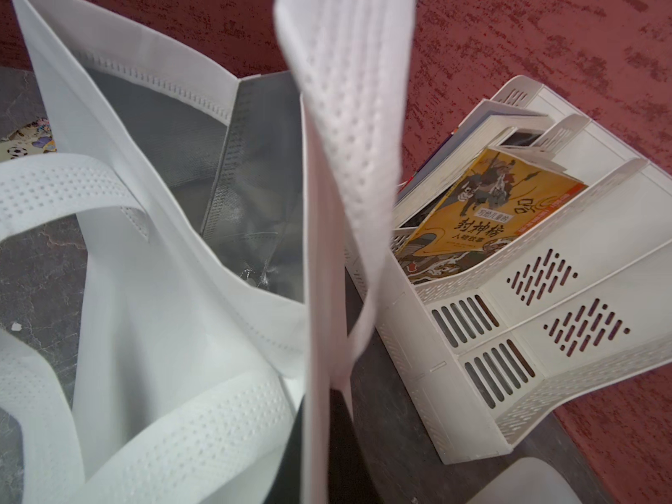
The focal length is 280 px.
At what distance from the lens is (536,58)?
44.0 centimetres

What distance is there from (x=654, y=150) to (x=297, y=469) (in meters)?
0.507

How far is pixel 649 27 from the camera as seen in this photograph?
34.8cm

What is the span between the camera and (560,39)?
41.6 cm

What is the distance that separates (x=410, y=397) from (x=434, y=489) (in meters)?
0.081

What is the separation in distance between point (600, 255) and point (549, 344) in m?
0.142

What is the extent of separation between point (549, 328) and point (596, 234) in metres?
0.142

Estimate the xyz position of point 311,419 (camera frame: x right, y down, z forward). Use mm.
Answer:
(-5, 33, 60)

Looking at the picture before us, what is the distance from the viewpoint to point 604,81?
0.383 meters

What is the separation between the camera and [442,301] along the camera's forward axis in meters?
0.473

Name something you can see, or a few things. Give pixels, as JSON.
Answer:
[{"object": "delivery bag", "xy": [166, 332]}]

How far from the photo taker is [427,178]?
39.3 cm

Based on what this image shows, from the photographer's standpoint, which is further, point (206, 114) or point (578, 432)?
point (578, 432)

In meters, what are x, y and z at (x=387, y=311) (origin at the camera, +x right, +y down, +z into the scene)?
(0.064, 0.071, 0.370)

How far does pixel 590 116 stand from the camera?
0.397 m

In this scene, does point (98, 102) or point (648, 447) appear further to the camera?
point (648, 447)

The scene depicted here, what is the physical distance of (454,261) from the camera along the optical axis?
1.369 ft
